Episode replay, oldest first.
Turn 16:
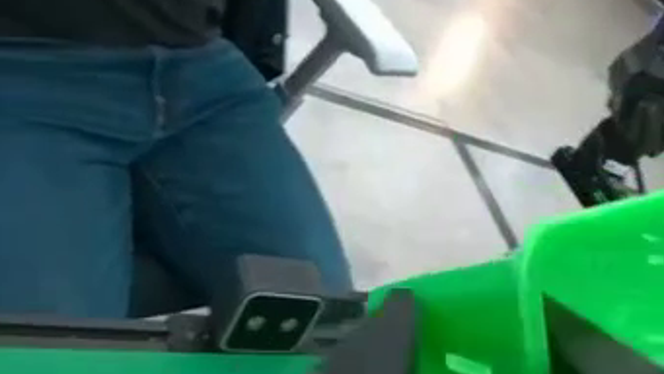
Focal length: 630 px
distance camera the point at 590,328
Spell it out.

Eighty-three millimetres

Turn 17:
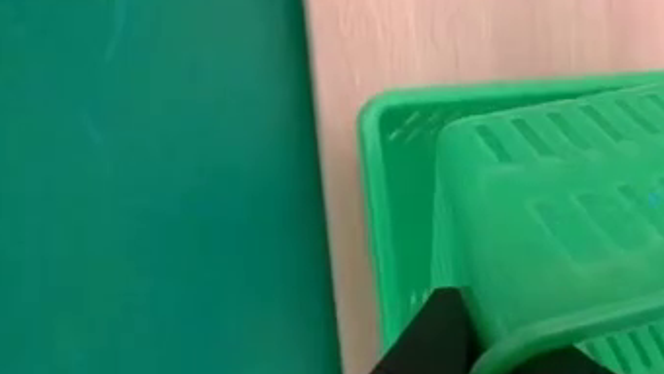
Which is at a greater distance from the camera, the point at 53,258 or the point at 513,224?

The point at 53,258

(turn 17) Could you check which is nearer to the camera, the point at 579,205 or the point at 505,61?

The point at 579,205

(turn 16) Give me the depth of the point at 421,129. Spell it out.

Two thousand sixty-seven millimetres

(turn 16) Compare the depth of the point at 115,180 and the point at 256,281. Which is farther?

The point at 115,180

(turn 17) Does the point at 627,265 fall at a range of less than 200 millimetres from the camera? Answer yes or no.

Yes

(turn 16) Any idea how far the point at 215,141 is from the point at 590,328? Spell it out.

Six hundred fifty-six millimetres

